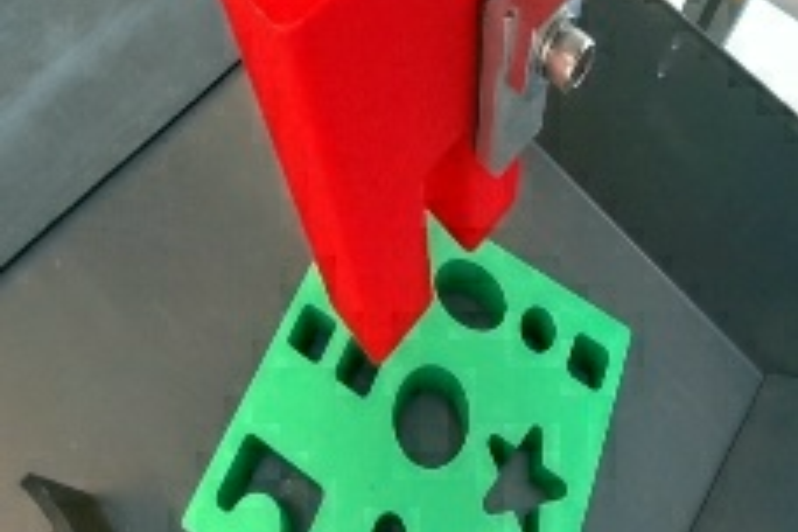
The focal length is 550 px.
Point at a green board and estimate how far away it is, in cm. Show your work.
Position in the image: (369, 502)
Endpoints: (242, 400), (590, 493)
Size in the image = sqrt((590 - 242)^2 + (493 - 400)^2) = 360 px
Actual size ≈ 24.0 cm
Distance from the camera = focal length * actual size / size in the image = 550 * 24.0 / 360 = 36.7 cm
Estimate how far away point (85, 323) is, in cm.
43.6
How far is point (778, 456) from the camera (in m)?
0.397
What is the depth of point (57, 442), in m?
0.403
